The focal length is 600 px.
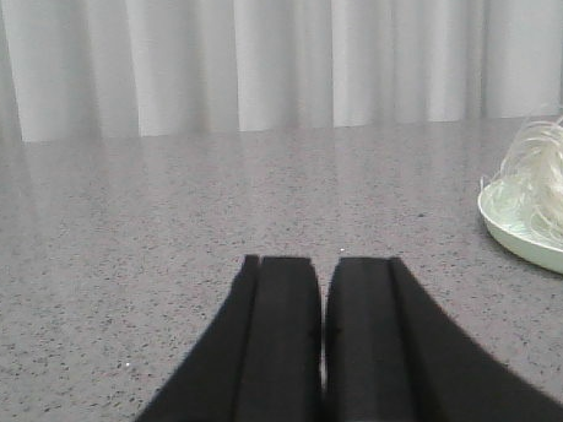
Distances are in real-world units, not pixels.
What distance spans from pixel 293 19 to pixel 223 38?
0.094 meters

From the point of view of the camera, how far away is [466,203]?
0.490 metres

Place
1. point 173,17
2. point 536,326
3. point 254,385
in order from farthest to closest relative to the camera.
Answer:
point 173,17, point 536,326, point 254,385

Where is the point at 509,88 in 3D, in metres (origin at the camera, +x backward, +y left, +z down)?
(-0.784, -0.308, -0.164)

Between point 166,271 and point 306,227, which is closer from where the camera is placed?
point 166,271

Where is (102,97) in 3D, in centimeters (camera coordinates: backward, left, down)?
(-80.7, 23.6, -15.1)

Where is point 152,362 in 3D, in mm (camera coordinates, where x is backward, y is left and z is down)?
(-316, 64, 75)

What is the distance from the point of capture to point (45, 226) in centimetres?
51.6

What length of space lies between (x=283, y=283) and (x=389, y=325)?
0.021m

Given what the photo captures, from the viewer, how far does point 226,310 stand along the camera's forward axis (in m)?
0.099

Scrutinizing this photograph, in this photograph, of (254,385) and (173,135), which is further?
(173,135)

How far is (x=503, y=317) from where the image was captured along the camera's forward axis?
32.6cm

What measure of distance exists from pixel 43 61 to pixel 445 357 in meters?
0.798

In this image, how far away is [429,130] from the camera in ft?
2.438

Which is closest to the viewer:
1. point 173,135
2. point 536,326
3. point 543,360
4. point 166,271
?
point 543,360

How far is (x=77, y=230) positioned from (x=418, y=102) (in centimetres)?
48.5

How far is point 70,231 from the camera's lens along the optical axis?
1.639ft

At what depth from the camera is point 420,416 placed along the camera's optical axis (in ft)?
0.254

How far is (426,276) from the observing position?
1.230 ft

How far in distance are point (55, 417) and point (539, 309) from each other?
0.812 ft

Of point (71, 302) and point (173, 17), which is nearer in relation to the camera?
point (71, 302)

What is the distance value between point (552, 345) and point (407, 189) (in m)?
0.253

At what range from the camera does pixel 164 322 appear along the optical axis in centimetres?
35.3
